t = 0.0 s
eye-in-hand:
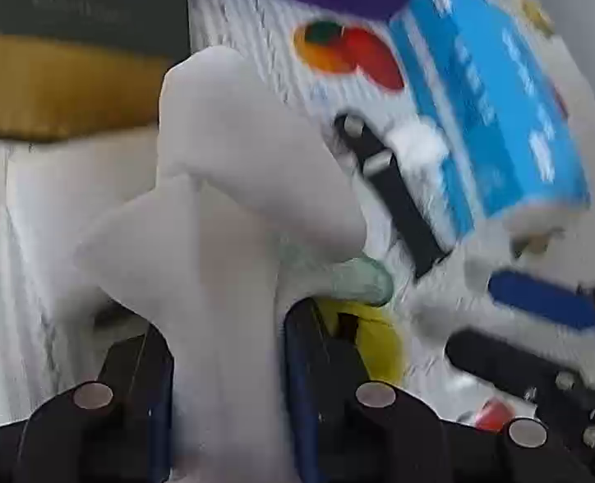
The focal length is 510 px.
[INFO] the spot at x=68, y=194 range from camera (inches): 5.6
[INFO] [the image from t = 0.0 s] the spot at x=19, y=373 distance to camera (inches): 5.6
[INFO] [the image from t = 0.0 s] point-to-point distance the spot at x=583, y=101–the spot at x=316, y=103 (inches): 16.3
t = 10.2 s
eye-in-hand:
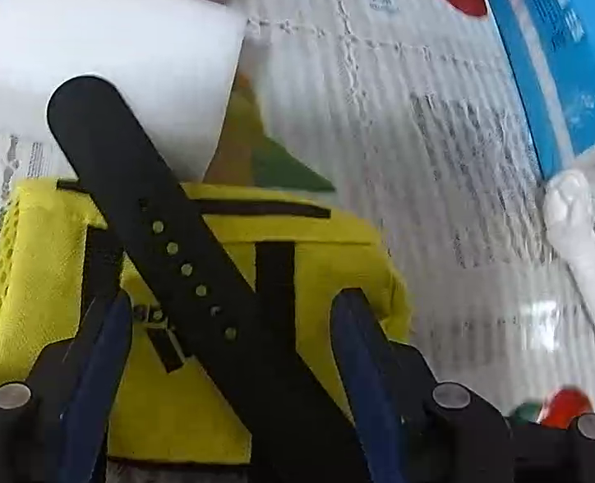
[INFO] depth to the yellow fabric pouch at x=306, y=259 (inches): 5.0
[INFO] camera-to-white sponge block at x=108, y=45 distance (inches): 4.8
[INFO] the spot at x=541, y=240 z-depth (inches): 7.9
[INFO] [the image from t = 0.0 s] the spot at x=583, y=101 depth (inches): 19.8
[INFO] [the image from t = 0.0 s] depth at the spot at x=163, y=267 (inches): 4.0
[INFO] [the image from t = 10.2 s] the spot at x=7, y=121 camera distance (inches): 5.1
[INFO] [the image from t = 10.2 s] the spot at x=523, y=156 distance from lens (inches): 8.5
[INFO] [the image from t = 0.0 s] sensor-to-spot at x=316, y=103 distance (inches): 10.2
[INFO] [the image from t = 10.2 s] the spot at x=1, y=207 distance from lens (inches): 5.0
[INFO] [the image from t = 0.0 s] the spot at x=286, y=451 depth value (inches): 3.7
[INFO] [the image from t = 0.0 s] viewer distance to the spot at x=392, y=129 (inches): 10.9
